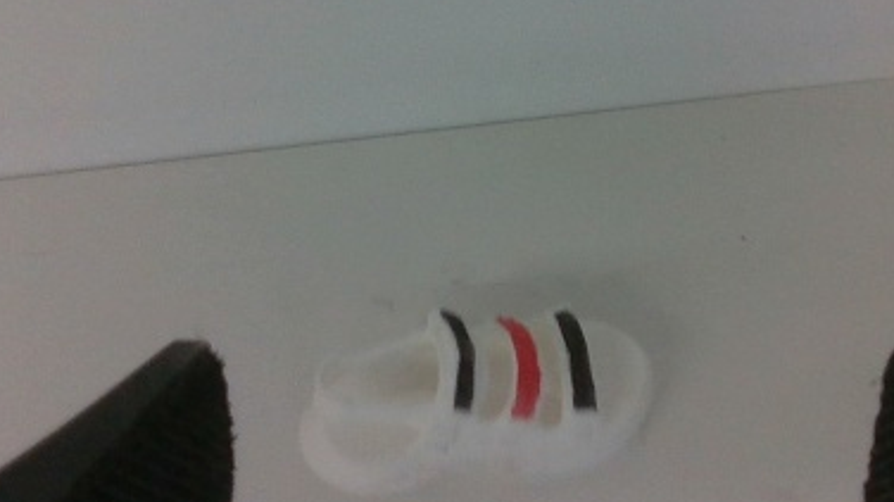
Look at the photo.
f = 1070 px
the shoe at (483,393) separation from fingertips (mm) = 280
